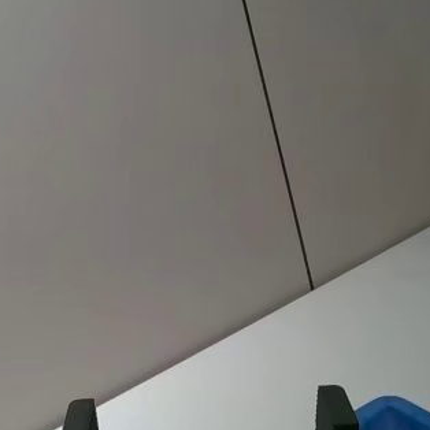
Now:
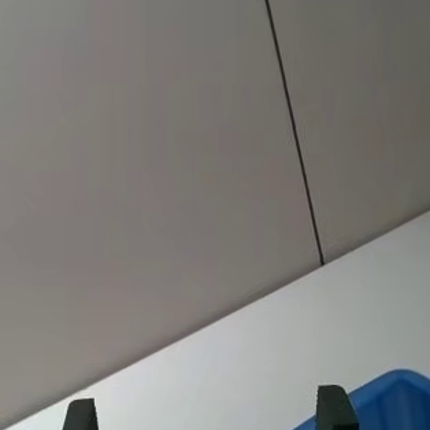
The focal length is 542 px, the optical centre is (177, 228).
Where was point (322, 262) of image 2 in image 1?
[312, 286]
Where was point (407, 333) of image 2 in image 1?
[397, 357]
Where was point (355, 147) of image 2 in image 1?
[344, 173]
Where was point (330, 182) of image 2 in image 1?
[320, 208]
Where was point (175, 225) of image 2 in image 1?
[170, 252]
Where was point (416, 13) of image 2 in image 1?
[401, 43]
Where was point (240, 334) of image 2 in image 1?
[234, 359]
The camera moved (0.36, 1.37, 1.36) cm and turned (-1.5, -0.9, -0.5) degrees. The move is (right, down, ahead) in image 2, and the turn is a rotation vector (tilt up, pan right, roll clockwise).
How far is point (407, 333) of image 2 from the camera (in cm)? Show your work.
Match in image 1: (397, 357)
Lens distortion: small
Without the rotation = (397, 357) rotated by (1.5, 0.9, 0.5) degrees = (405, 345)
Disparity in y = 345 − 333 = 12 px
Pixels from centre = 345 − 228 = 117 px
Depth = (focal length × move down − pixels from centre × move ahead) / disparity = (542 × 1.37 − 117 × 1.36) / 12 = (742.54 − 159.12) / 12 = 583.42 / 12 = 48.6 cm
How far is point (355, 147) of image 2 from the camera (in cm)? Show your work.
Match in image 1: (344, 173)
Lens distortion: small
Without the rotation = (344, 173) rotated by (1.5, 0.9, 0.5) degrees = (354, 160)
Disparity in y = 160 − 147 = 13 px
Pixels from centre = 160 − 228 = -68 px
Depth = (focal length × move down − pixels from centre × move ahead) / disparity = (542 × 1.37 − (-68) × 1.36) / 13 = (742.54 − (-92.48)) / 13 = 835.02 / 13 = 64.2 cm
